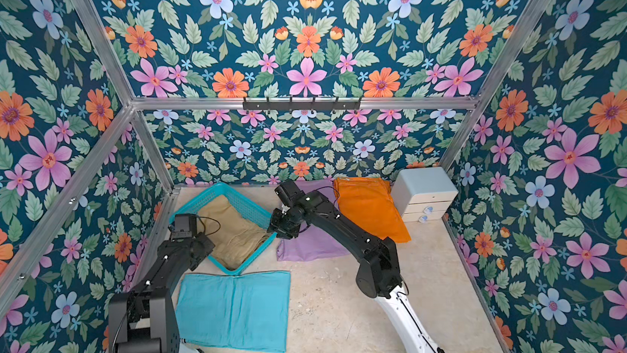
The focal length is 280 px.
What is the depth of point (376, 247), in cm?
63.1
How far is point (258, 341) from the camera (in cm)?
80.2
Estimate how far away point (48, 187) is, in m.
0.658
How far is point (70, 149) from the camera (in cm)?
72.5
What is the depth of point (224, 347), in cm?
80.7
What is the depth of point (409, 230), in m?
1.062
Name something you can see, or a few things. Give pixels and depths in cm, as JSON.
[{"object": "teal folded cloth", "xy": [249, 311], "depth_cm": 86.2}, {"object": "black hook rail", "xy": [290, 105], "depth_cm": 94.0}]
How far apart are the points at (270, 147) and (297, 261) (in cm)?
47.0
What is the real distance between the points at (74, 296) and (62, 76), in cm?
57.2
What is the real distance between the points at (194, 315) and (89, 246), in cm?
36.5
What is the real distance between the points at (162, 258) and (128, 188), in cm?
53.7
